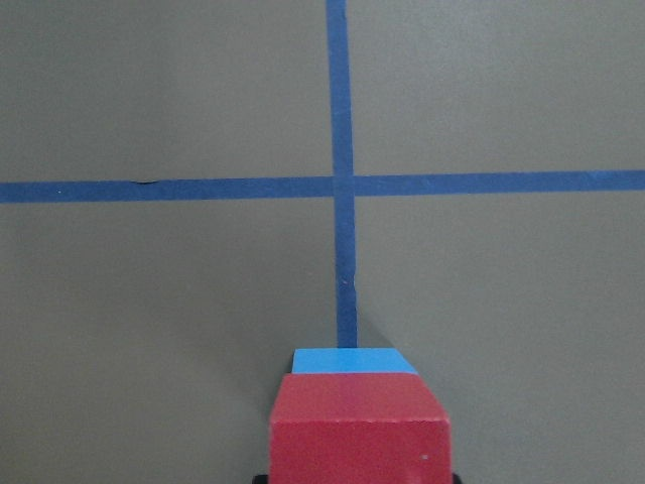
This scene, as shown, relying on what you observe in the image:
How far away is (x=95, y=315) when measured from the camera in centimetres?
22.7

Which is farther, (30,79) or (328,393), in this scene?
(30,79)

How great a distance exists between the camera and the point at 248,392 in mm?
228

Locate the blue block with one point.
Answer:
(353, 359)

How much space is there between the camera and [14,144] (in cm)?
22.6

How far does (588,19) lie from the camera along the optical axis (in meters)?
0.231

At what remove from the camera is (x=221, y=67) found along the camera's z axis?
22.8 centimetres

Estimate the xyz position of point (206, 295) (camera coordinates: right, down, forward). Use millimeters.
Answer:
(-57, 25, 228)

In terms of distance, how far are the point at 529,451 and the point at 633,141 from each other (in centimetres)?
16.2

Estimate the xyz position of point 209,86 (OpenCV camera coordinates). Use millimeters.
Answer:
(-55, -77, 228)

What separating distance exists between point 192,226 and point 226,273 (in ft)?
0.092

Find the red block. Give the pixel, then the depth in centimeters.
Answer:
(357,430), 13.0 centimeters

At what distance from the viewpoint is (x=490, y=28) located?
231 mm

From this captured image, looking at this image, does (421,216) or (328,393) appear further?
(421,216)

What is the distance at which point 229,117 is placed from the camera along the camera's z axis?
228 millimetres

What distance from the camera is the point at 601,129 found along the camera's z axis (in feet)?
0.759

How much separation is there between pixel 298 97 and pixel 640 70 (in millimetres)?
171

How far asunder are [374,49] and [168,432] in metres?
0.212
